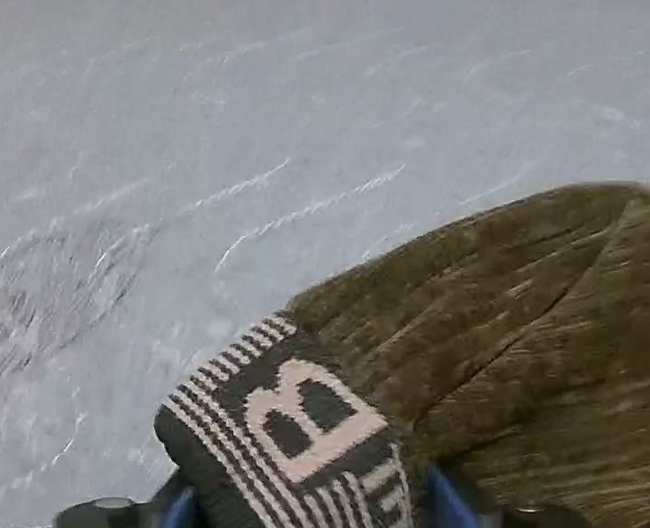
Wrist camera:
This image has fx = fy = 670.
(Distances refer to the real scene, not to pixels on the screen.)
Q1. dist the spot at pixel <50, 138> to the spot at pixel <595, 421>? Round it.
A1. About 31 centimeters, straight-line.

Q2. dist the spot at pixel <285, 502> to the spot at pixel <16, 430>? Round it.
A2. About 14 centimeters, straight-line.

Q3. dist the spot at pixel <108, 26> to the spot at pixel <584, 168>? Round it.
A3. About 35 centimeters, straight-line.

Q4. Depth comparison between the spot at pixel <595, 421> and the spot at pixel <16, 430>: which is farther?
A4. My answer is the spot at pixel <16, 430>.

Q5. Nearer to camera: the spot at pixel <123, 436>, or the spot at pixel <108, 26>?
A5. Pretty sure it's the spot at pixel <123, 436>.

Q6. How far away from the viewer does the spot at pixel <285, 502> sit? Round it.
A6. Looks like 12 centimeters.

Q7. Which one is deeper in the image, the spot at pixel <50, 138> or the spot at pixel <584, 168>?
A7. It's the spot at pixel <50, 138>.

